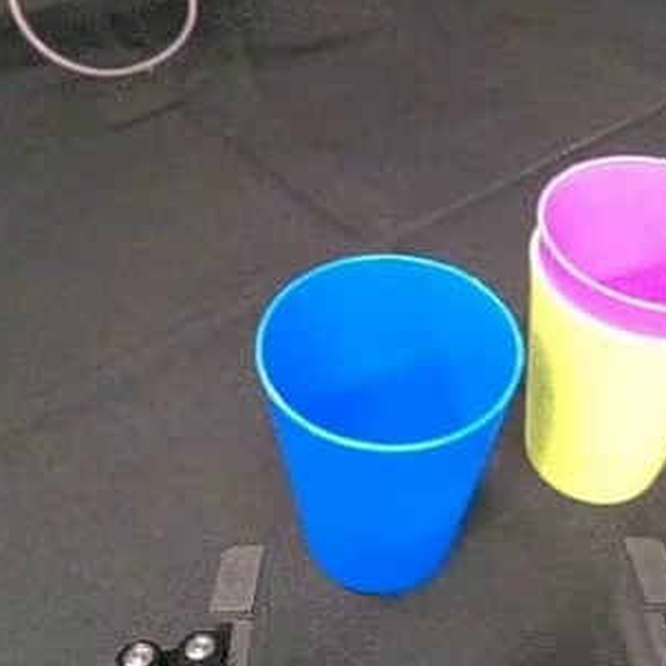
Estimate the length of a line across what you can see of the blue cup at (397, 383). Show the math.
Actual size ≈ 8.8 cm
Opposite edges: (363, 257), (445, 560)
Size in pixels = √((445 − 363)² + (560 − 257)²) = 314 px
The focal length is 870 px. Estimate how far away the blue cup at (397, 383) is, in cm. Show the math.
Distance from the camera = focal length × actual size / size in pixels = 870 × 8.8 / 314 = 24.4 cm
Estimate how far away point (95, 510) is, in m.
0.27
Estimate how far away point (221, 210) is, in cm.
37.5
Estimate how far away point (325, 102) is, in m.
0.44
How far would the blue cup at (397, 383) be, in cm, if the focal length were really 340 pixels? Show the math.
Distance from the camera = focal length × actual size / size in pixels = 340 × 8.8 / 314 = 9.5 cm
